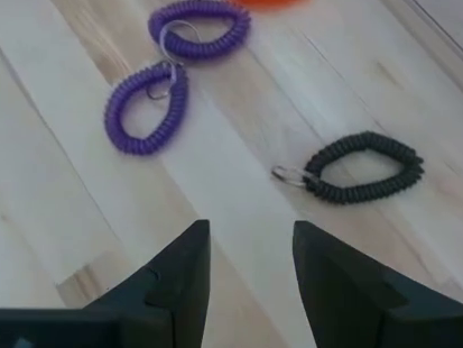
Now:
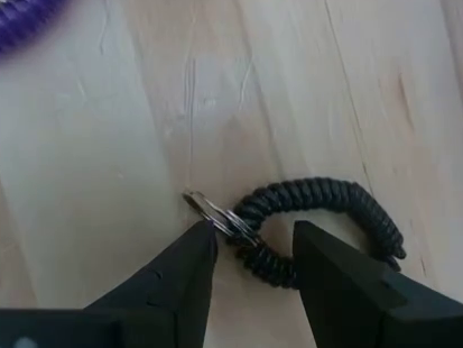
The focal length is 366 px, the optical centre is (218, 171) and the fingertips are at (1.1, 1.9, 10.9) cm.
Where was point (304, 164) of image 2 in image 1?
[335, 133]
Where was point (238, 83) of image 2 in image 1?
[282, 108]
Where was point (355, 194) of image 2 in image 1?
[371, 137]
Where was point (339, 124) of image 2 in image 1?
[348, 104]
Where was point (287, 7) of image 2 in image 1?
[294, 60]
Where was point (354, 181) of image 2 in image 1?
[367, 130]
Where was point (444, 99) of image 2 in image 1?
[414, 59]
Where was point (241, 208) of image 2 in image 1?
[308, 168]
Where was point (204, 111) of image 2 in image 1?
[270, 130]
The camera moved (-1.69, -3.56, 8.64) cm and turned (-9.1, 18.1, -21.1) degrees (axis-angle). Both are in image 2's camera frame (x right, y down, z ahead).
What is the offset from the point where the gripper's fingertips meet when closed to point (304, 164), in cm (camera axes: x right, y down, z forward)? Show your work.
Same point in image 1: (335, 133)
Lens distortion: small
Without the rotation = (335, 133) rotated by (9.1, -18.1, 21.1) degrees = (235, 100)
Shift in x = 235 - 304 = -69 px
Pixels from centre = 235 - 218 = 17 px
Depth = (focal length * move right - pixels from centre * move ahead) / shift = (366 * (-1.69) - 17 * 8.64) / (-69) = (-618.54 - 146.88) / (-69) = -765.42 / (-69) = 11.1 cm
Right of the camera = (x - centre x) * depth / focal length = (304 - 218) * 11.1 / 366 = 2.6 cm
Down from the camera = (y - centre y) * depth / focal length = (164 - 171) * 11.1 / 366 = -0.2 cm
From the fingertips = (right, down, depth) - fingertips = (2.6, -0.2, 11.1) - (1.1, 1.9, 10.9) = (1.5, -2.1, 0.2) cm
If I closed now, would that point be between the fingertips? no
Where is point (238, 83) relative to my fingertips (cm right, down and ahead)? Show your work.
Same point in image 1: (282, 108)
Lens distortion: small
Without the rotation = (282, 108) rotated by (9.1, -18.1, 21.1) degrees = (198, 55)
Shift in x = 198 - 238 = -40 px
Pixels from centre = 198 - 218 = -20 px
Depth = (focal length * move right - pixels from centre * move ahead) / shift = (366 * (-1.69) - (-20) * 8.64) / (-40) = (-618.54 - (-172.8)) / (-40) = -445.74 / (-40) = 11.1 cm
Right of the camera = (x - centre x) * depth / focal length = (238 - 218) * 11.1 / 366 = 0.6 cm
Down from the camera = (y - centre y) * depth / focal length = (83 - 171) * 11.1 / 366 = -2.7 cm
From the fingertips = (right, down, depth) - fingertips = (0.6, -2.7, 11.1) - (1.1, 1.9, 10.9) = (-0.5, -4.6, 0.2) cm
If I closed now, would that point be between the fingertips? no
